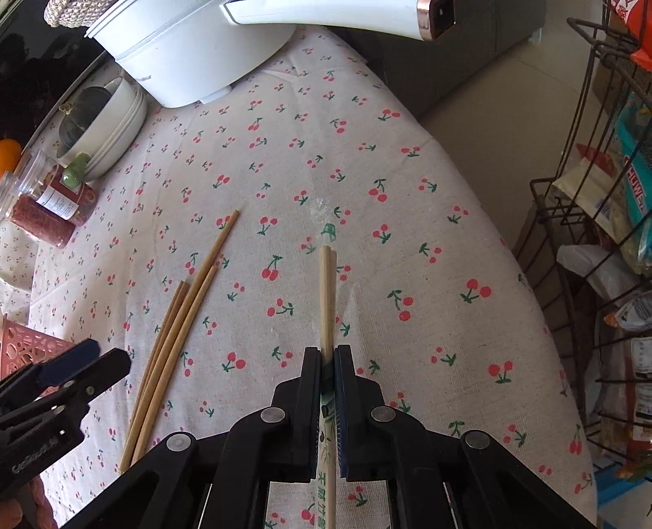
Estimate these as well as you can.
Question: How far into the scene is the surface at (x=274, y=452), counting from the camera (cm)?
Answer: 6.7 cm

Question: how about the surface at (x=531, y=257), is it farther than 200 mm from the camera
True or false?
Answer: true

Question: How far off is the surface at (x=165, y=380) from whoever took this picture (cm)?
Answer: 18.9 cm

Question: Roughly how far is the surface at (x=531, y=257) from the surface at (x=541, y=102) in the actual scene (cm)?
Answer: 57.5 cm

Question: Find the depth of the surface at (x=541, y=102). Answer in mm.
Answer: 534 mm

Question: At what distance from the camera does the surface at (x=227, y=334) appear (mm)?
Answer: 191 mm

